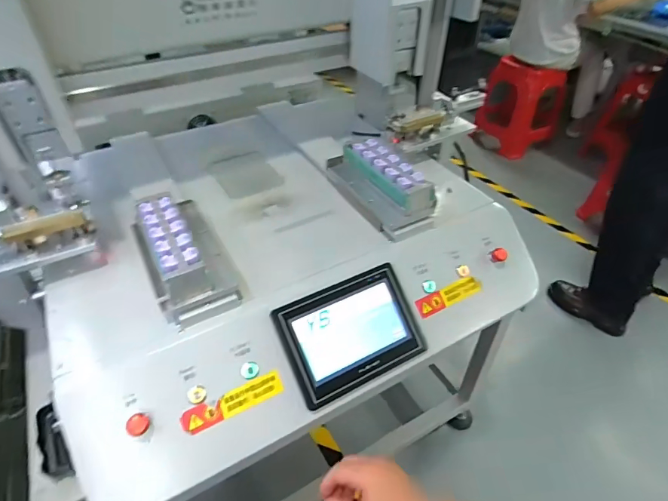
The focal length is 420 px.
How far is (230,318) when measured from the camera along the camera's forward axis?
557mm

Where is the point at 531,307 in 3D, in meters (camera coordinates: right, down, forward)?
(0.839, 0.242, 1.786)

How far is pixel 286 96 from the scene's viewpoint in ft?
3.69

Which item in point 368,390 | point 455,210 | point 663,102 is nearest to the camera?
point 368,390

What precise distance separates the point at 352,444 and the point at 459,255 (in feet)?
2.65

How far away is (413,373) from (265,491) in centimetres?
49.2

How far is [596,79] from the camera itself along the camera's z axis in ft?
7.52

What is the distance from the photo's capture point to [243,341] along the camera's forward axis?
21.75 inches

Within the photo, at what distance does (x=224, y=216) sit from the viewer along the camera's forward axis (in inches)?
28.35

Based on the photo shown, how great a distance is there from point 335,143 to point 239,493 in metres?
0.87

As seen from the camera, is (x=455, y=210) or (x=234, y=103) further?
(x=234, y=103)

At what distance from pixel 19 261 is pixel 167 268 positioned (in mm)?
218

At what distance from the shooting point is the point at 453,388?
1.19 meters

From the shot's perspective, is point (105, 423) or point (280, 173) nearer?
point (105, 423)

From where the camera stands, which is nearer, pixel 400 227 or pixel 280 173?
pixel 400 227

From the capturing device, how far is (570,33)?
190.6 cm

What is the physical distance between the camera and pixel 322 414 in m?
0.56

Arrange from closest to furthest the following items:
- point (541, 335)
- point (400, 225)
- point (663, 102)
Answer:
point (400, 225), point (663, 102), point (541, 335)

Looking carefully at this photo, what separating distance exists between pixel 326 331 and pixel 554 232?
153.8 centimetres

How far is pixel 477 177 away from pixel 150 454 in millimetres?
2101

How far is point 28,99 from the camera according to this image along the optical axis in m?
0.48

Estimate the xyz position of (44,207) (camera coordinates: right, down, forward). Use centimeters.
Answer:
(-39.7, -5.9, 57.4)

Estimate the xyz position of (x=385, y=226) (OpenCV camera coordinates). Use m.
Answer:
(0.083, -0.038, 0.677)
